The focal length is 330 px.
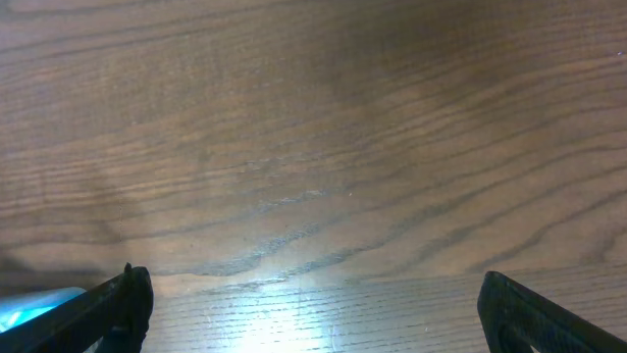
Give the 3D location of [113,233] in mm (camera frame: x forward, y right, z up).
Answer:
(254, -154, -44)

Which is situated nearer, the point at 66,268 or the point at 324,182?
the point at 324,182

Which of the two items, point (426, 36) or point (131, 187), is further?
point (131, 187)

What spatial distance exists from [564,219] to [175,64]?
27.9 centimetres

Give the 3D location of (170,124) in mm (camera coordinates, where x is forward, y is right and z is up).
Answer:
(243, -105, 38)

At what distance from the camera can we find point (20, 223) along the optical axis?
26.8 cm

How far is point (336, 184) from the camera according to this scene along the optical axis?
22.3cm

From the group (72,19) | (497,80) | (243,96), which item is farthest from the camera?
(72,19)

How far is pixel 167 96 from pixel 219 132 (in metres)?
0.049

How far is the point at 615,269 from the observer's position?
0.196 m

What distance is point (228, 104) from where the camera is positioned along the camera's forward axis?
23.5cm

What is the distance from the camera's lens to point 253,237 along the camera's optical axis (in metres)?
0.234

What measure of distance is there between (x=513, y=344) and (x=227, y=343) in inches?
8.23

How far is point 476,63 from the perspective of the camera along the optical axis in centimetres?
20.6

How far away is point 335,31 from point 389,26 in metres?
0.035

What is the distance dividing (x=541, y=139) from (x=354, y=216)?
0.412ft

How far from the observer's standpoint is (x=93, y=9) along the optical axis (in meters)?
0.251

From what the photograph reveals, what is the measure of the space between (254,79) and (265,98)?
16 millimetres

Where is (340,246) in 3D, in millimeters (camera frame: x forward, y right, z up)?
(224, 18, -47)

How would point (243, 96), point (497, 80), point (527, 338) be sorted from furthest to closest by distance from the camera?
point (243, 96) → point (497, 80) → point (527, 338)

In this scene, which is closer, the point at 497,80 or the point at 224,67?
the point at 497,80

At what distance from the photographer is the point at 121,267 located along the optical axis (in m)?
0.253

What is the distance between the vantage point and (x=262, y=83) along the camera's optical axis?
0.755 ft
